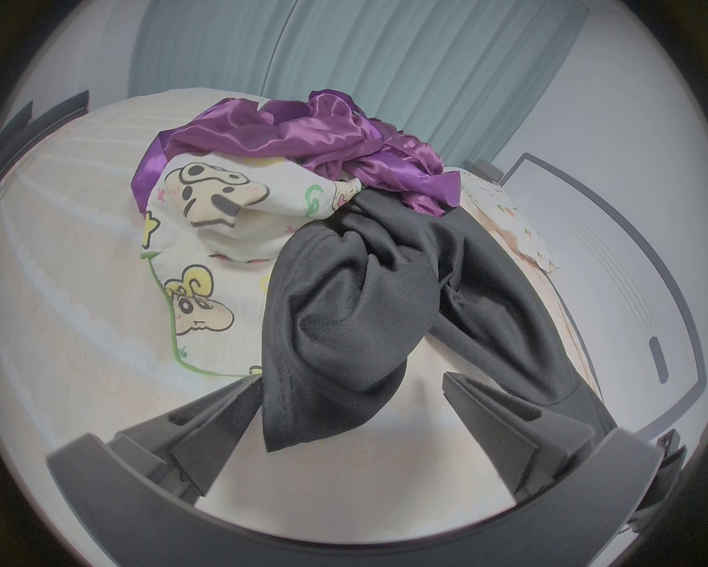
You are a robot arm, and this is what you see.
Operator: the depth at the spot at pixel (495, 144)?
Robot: 1027 millimeters
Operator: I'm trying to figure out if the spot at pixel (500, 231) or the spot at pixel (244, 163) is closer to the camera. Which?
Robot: the spot at pixel (244, 163)
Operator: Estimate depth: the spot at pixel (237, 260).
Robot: 88 millimeters
